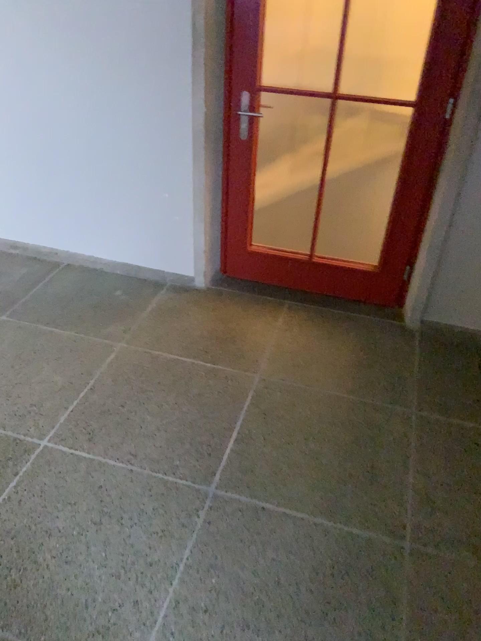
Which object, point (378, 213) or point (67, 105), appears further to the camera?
point (378, 213)

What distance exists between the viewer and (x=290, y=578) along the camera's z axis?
175 centimetres

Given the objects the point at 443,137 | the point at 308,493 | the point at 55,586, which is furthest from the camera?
the point at 443,137

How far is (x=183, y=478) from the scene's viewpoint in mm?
2055

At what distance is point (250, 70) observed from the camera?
257cm

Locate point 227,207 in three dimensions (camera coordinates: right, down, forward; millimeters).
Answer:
(-65, -599, 3006)

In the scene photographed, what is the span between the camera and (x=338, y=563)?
1.80m

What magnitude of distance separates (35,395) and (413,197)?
2049mm

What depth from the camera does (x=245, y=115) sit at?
8.85 feet

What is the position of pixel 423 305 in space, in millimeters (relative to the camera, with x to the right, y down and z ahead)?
(977, -43, 2820)

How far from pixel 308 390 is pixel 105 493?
1.01 metres

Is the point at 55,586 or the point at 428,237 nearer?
the point at 55,586

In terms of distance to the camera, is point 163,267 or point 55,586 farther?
point 163,267

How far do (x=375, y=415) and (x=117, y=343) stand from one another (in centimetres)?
131

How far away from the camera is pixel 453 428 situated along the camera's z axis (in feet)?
7.61

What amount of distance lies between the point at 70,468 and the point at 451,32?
2.41 meters

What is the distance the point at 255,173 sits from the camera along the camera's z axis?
289 centimetres

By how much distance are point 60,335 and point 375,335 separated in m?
1.66

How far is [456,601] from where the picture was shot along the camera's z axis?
1705 millimetres

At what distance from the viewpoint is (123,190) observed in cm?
298

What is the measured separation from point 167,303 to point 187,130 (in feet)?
3.10

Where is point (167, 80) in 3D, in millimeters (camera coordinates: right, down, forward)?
(-346, -1127, 2561)

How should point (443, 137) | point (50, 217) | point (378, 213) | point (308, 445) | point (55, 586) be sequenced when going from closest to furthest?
point (55, 586), point (308, 445), point (443, 137), point (378, 213), point (50, 217)
